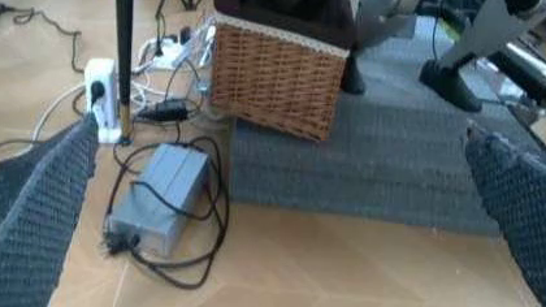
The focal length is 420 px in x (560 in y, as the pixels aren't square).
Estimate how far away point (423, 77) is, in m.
1.268
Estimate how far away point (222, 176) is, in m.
1.075
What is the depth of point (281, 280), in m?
0.835
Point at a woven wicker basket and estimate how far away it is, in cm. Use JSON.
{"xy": [277, 80], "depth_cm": 95.4}
